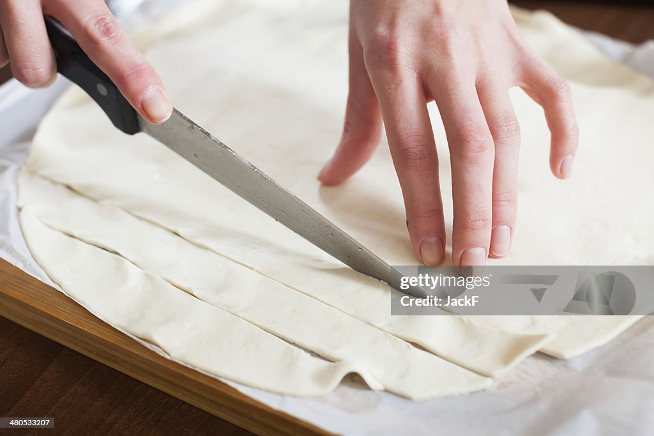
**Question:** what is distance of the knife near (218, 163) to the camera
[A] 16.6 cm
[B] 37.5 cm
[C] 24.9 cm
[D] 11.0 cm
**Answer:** B

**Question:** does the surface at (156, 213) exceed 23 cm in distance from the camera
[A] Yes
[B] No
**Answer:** A

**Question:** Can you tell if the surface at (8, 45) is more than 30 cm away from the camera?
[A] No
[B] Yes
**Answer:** B

